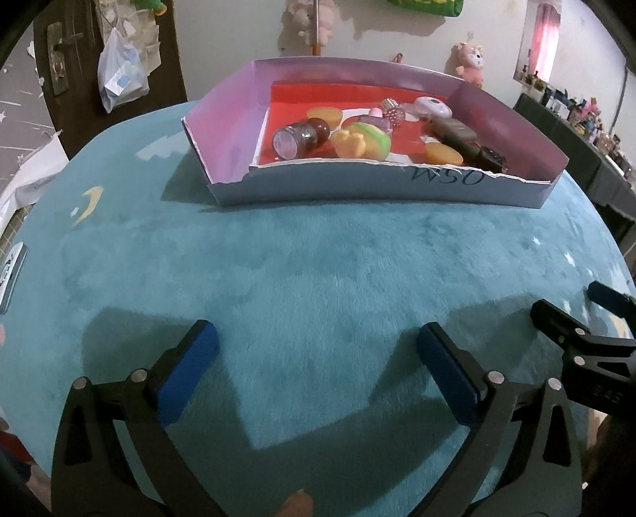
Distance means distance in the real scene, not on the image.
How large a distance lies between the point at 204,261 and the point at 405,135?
0.783 feet

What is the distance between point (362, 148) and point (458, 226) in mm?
89

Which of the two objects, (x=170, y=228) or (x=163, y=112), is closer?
(x=170, y=228)

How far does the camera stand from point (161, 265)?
0.134 metres

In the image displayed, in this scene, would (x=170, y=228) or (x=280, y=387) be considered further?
(x=170, y=228)

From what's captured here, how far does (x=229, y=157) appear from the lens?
17.6 centimetres

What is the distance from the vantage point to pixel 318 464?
0.075m

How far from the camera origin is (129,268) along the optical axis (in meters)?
0.131

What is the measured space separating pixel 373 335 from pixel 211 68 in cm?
134.8

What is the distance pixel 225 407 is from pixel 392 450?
3.00 inches

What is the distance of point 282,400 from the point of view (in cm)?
9.3

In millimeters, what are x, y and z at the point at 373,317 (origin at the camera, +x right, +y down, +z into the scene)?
(28, 32, 117)

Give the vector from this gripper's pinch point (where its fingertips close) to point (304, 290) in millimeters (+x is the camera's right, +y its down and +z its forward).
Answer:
(-6, -16, -4)

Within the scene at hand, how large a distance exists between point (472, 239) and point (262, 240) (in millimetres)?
143

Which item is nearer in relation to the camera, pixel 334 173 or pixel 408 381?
pixel 408 381

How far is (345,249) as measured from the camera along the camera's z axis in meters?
0.142

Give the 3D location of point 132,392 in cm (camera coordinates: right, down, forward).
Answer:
(-5.8, 4.4, 5.2)

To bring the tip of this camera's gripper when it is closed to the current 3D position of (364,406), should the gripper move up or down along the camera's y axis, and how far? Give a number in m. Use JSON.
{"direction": "down", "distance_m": 0.032}

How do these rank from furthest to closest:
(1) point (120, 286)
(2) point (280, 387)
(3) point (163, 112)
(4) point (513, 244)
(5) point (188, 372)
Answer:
(3) point (163, 112) → (4) point (513, 244) → (1) point (120, 286) → (2) point (280, 387) → (5) point (188, 372)

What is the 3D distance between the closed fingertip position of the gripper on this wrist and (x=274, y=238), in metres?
0.053

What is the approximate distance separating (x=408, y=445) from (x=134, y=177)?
306 millimetres

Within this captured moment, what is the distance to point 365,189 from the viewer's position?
0.504 feet

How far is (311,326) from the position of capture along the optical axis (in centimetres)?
11.4

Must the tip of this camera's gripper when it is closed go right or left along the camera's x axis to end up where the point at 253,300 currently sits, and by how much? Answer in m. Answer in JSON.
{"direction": "left", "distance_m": 0.032}

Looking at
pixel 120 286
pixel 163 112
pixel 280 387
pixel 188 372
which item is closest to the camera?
pixel 188 372

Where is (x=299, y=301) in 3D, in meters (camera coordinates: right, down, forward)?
(-0.008, 0.024, 0.122)

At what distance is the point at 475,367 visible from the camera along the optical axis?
6.7 centimetres
